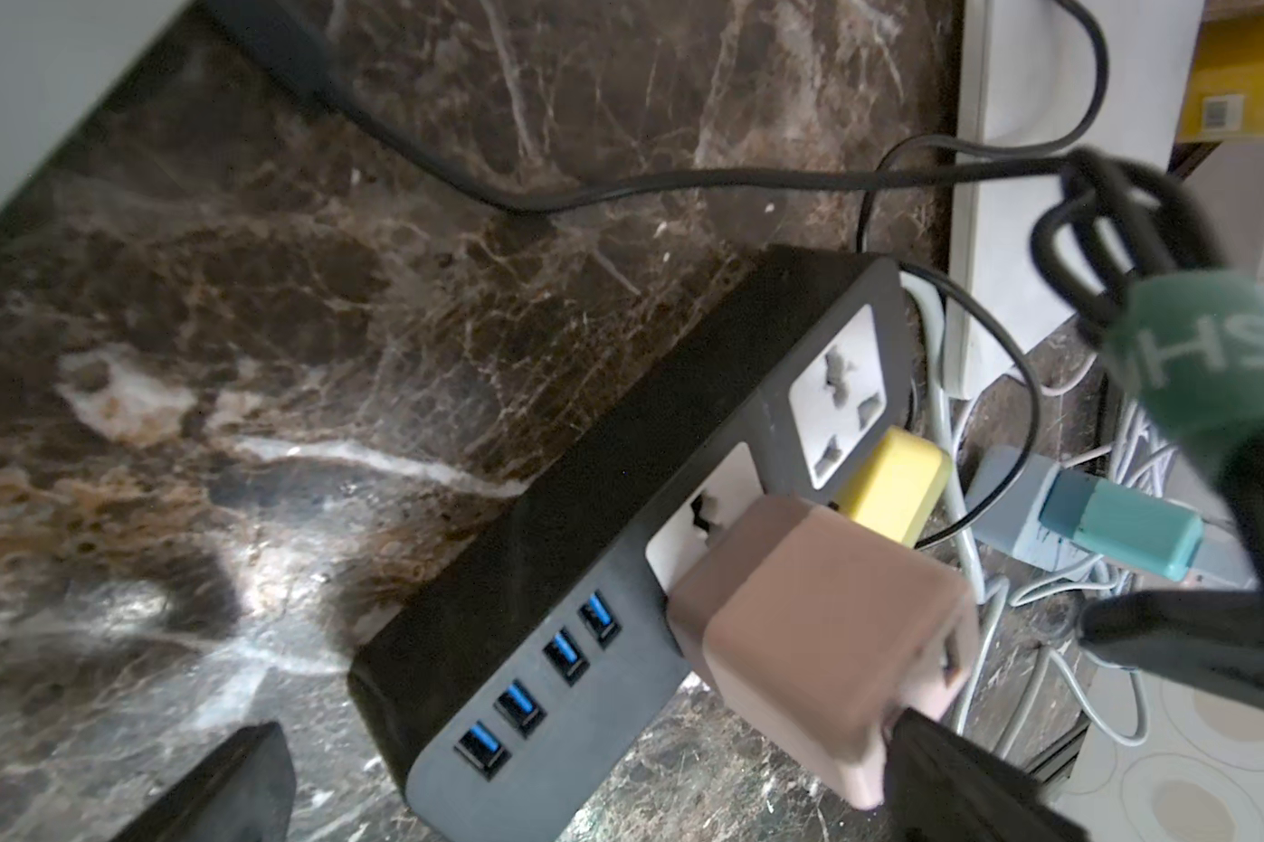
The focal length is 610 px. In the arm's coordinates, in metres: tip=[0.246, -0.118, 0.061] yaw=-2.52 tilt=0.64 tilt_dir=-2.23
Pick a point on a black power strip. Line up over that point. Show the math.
Black power strip: at (525, 668)
Where the gripper would land: (512, 676)
Gap right in the image ≈ 0.003 m
Gap up in the image ≈ 0.000 m
Image right, in the arm's axes = (cos(yaw), sin(yaw)) = (cos(-2.52), sin(-2.52)) = (-0.813, -0.582)
Image up, in the arm's axes = (-sin(yaw), cos(yaw)) = (0.582, -0.813)
Move = gap right × image right + gap up × image up = 0.003 × (-0.813, -0.582) + 0.000 × (0.582, -0.813) = (-0.002, -0.002) m
Target = tip + move = (0.246, -0.118) + (-0.002, -0.002) = (0.244, -0.120) m
Distance to move = √((-0.002)² + (-0.002)²) = 0.003 m
Lined up to begin with (within 0.02 m)? 0.003 < 0.02, so yes
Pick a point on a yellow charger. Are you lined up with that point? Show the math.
Yellow charger: at (892, 491)
Where the gripper would land: (512, 676)
Gap right in the image ≈ 0.135 m
Gap up in the image ≈ -0.001 m
Image right, in the arm's axes = (cos(yaw), sin(yaw)) = (cos(-2.52), sin(-2.52)) = (-0.813, -0.582)
Image up, in the arm's axes = (-sin(yaw), cos(yaw)) = (0.582, -0.813)
Move = gap right × image right + gap up × image up = 0.135 × (-0.813, -0.582) + (-0.001) × (0.582, -0.813) = (-0.110, -0.078) m
Target = tip + move = (0.246, -0.118) + (-0.110, -0.078) = (0.136, -0.196) m
Distance to move = √((-0.110)² + (-0.078)²) = 0.135 m
Lined up (within 0.02 m)? 0.135 ≥ 0.02, so no
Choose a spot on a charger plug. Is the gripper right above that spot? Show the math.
Charger plug: at (820, 623)
Where the gripper would land: (512, 676)
Gap right in the image ≈ 0.048 m
Gap up in the image ≈ 0.009 m
Image right, in the arm's axes = (cos(yaw), sin(yaw)) = (cos(-2.52), sin(-2.52)) = (-0.813, -0.582)
Image up, in the arm's axes = (-sin(yaw), cos(yaw)) = (0.582, -0.813)
Move = gap right × image right + gap up × image up = 0.048 × (-0.813, -0.582) + 0.009 × (0.582, -0.813) = (-0.034, -0.035) m
Target = tip + move = (0.246, -0.118) + (-0.034, -0.035) = (0.212, -0.153) m
Distance to move = √((-0.034)² + (-0.035)²) = 0.049 m
Lined up (within 0.02 m)? 0.049 ≥ 0.02, so no
